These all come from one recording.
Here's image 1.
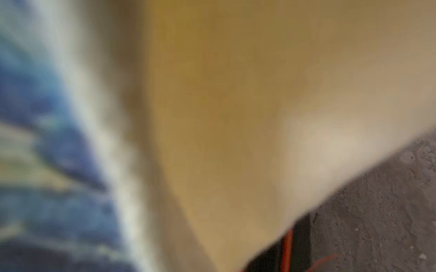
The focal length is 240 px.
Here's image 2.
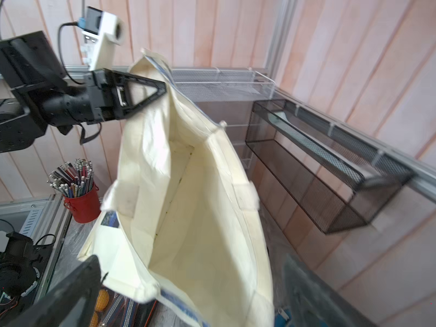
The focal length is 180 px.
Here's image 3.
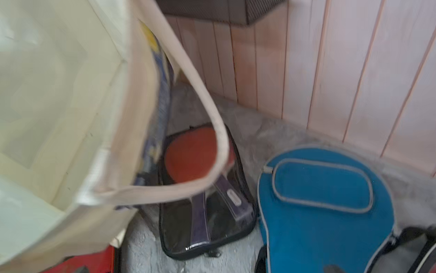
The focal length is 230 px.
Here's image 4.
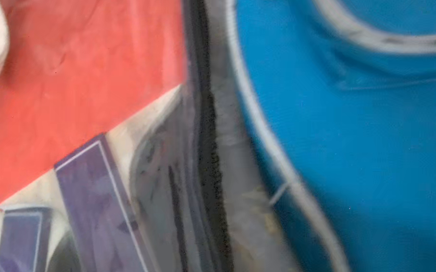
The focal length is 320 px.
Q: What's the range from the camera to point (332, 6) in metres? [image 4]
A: 0.11
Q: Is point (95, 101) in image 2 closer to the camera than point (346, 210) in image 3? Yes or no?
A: yes
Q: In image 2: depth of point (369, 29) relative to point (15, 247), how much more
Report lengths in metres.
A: 0.09
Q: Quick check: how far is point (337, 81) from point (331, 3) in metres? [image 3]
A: 0.13
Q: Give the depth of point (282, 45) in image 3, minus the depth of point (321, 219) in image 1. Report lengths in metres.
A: 0.29
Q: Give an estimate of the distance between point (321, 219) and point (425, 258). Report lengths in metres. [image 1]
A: 0.08
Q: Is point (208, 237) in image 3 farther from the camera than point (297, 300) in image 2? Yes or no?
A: yes
